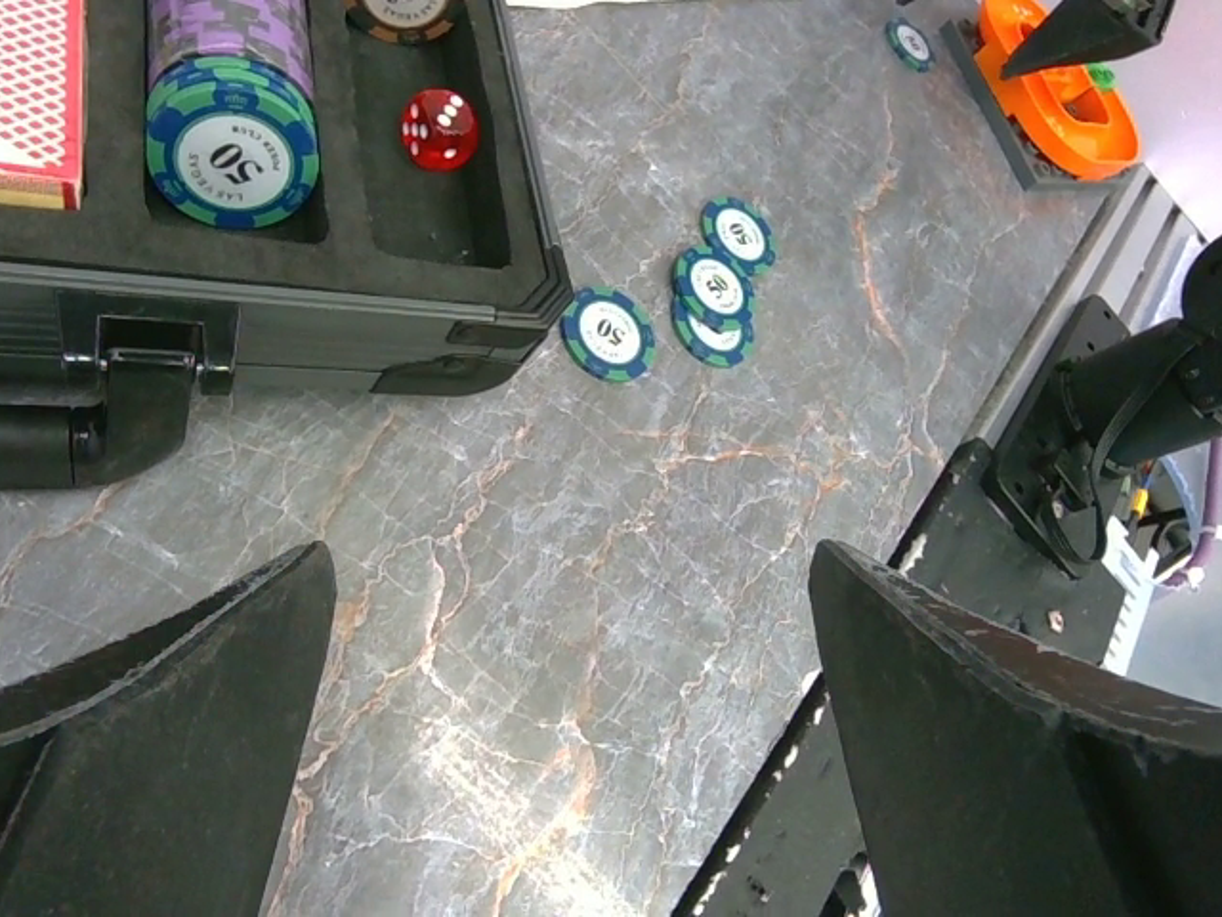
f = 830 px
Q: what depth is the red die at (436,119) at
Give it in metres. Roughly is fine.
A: 0.25
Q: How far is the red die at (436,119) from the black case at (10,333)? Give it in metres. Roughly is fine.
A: 0.13
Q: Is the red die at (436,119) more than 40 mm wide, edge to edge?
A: No.
